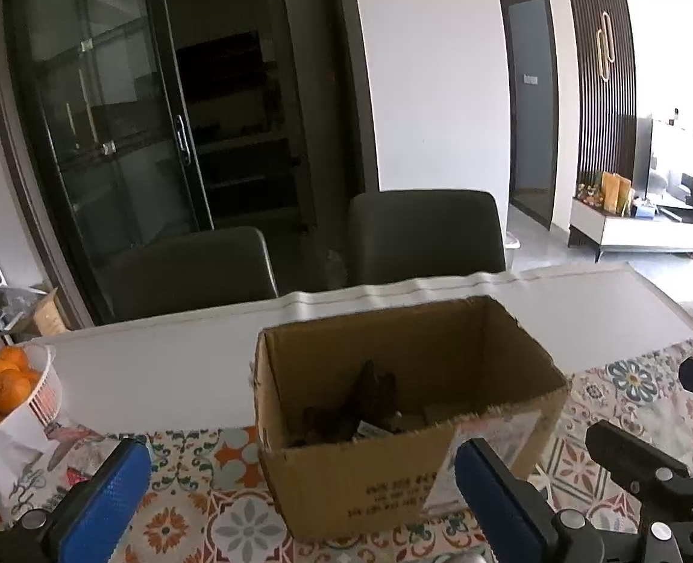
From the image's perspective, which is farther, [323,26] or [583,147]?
[583,147]

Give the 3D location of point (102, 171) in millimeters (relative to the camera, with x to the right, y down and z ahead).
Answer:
(-1058, -539, 1350)

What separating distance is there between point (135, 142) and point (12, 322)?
3.396ft

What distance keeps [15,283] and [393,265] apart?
1.866 m

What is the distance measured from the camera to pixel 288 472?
0.218 m

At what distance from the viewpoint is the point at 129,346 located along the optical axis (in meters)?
0.588

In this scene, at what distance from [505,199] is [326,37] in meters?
1.050

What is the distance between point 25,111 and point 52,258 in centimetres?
76.0

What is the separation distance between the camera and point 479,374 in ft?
1.314

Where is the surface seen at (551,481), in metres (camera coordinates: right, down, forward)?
(0.233, 0.205, 0.318)

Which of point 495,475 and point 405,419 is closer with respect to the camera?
point 495,475

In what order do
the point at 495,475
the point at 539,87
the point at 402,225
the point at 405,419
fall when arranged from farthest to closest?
the point at 539,87 → the point at 402,225 → the point at 405,419 → the point at 495,475

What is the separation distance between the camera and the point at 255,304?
680 millimetres

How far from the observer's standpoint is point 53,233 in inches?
54.22

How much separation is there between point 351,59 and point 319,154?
48.8 centimetres

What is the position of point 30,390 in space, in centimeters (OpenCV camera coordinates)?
(-45.5, 14.1, 37.4)

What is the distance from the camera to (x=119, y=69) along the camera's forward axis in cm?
115.6

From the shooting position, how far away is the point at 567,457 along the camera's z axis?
1.118 ft

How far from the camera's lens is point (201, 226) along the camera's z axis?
5.040 ft

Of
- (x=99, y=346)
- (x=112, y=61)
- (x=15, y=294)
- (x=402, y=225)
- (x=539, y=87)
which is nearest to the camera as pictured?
(x=99, y=346)

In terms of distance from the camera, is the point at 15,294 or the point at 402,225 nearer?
the point at 402,225

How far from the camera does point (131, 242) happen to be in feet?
5.062

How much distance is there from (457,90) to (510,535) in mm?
1567
